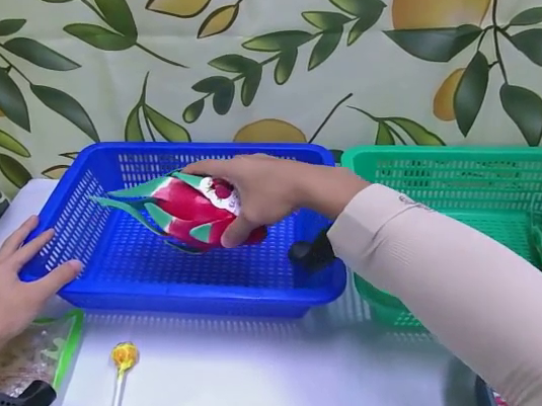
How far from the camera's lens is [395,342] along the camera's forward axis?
536mm

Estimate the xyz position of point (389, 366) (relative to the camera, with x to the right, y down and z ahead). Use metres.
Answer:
(0.123, 0.189, 0.519)

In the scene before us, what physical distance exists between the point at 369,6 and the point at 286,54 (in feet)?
0.36

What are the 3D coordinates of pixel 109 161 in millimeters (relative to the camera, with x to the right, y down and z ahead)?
(-231, -66, 653)

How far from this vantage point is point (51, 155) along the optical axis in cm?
70.5

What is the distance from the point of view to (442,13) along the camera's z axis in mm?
505

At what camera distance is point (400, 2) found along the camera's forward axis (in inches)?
19.97

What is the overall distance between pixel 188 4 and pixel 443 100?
33.6cm

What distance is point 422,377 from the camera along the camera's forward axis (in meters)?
0.51

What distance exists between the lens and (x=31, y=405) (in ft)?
1.35

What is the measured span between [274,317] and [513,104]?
0.42m

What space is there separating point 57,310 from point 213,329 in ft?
0.59

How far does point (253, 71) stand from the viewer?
0.58 m

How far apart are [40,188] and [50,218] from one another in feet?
0.68

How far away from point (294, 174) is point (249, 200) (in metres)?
0.05

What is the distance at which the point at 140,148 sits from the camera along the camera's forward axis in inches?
26.36

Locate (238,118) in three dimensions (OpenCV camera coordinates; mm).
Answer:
(-44, -130, 635)

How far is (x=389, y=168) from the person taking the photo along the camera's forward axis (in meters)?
0.69
